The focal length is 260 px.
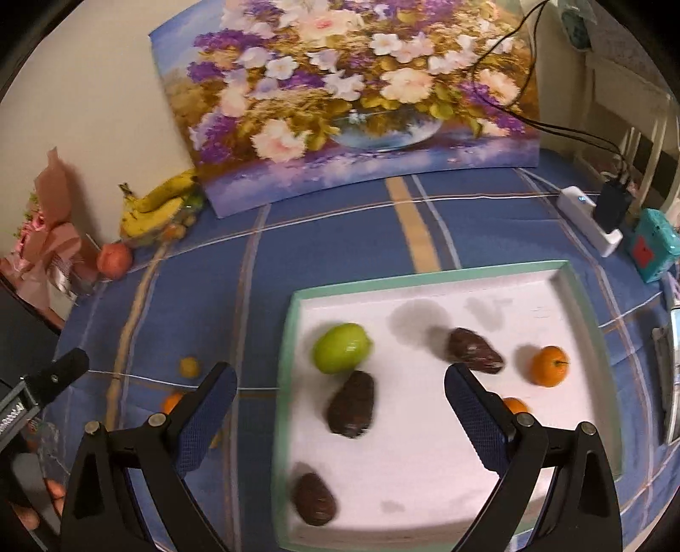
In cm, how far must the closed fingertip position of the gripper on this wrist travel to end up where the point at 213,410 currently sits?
6.8

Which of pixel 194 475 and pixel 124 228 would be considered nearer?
pixel 194 475

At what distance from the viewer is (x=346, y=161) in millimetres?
354

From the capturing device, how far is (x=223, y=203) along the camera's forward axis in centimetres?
39.5

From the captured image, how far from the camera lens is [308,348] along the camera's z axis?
0.780 ft

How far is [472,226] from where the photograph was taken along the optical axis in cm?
27.6

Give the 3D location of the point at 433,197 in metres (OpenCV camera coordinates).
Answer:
(0.129, -0.127, 0.321)

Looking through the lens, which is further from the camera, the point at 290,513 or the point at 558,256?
the point at 558,256

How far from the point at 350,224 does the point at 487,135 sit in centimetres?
27.2

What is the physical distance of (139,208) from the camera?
1.293 ft

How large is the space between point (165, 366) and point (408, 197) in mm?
386

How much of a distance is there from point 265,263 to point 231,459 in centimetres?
22.9

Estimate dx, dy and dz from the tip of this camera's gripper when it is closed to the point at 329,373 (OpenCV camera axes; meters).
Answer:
(-0.009, 0.031, 0.076)

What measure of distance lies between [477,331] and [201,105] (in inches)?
18.25

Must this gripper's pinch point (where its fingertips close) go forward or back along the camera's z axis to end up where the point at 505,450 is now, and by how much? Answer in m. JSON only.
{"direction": "back", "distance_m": 0.074}

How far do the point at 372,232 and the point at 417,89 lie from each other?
0.227m

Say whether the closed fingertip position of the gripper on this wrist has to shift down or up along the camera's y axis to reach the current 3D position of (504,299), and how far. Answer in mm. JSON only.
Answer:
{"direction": "up", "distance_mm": 29}

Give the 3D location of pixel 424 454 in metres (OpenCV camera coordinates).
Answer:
(0.066, 0.125, 0.165)

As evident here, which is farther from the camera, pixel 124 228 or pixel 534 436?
pixel 124 228

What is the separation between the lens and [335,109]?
300mm

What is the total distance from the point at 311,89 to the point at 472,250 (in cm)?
29.8

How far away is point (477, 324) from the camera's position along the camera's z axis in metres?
0.215

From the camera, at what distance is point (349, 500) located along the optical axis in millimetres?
155

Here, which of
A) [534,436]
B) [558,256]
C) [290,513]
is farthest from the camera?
[558,256]

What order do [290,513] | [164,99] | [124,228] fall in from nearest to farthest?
[290,513] → [164,99] → [124,228]

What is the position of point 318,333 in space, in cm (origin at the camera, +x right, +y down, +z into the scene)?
(-1.9, 3.9, 24.5)

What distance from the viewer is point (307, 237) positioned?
12.80 inches
